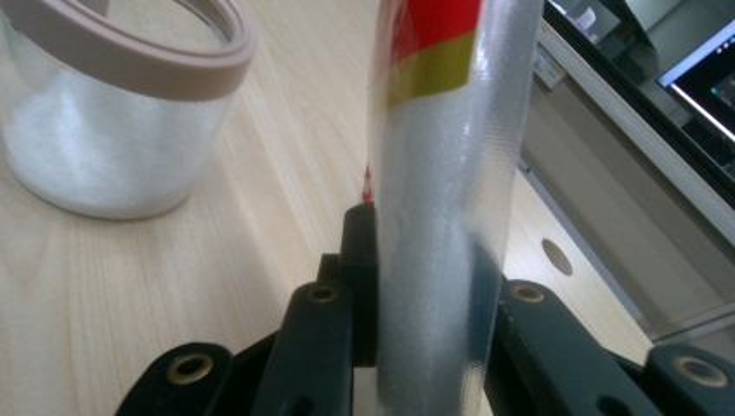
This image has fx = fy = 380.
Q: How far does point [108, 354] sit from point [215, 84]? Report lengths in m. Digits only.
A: 0.109
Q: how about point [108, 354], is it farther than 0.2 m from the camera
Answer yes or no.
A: No.
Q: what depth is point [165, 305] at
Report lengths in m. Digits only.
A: 0.162
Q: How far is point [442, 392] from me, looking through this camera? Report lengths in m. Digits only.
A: 0.065
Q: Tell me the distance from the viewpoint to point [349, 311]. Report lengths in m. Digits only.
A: 0.069
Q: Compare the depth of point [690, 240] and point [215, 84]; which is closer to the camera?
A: point [215, 84]
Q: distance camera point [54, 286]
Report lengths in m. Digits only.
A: 0.144
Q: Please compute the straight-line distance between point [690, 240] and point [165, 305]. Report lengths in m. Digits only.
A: 1.285
